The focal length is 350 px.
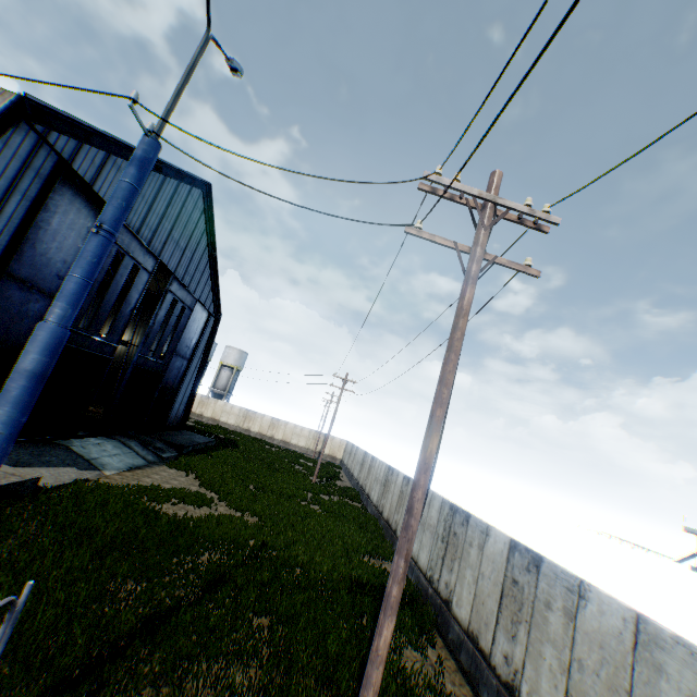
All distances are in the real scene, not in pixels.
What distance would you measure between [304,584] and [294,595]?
63cm

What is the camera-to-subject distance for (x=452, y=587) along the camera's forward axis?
1123cm

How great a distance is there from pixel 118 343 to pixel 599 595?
71.7ft

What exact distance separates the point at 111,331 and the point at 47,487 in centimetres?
860

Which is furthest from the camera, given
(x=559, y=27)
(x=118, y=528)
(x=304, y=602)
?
(x=118, y=528)

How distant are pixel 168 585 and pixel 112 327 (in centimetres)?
1389

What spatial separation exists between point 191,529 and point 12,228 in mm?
11929

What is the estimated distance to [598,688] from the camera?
5.85m

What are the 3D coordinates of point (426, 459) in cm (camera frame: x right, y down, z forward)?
(107, 151, 477)

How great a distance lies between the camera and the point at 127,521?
1132 centimetres

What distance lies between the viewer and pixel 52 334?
12.8 feet

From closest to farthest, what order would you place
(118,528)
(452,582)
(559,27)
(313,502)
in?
(559,27), (118,528), (452,582), (313,502)

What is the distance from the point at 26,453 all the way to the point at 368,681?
1582 cm

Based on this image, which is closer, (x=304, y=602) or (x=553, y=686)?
(x=553, y=686)

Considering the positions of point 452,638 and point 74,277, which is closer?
point 74,277

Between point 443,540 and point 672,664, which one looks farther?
point 443,540

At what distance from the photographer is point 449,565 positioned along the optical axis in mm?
11852

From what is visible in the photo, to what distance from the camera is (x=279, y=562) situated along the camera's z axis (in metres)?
12.3

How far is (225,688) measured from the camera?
20.6ft

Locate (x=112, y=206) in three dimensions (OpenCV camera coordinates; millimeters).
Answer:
(-2886, -1740, 4266)

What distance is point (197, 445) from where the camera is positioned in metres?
27.9

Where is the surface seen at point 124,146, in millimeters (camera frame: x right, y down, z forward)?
(-9688, -8745, 15086)

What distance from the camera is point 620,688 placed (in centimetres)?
553
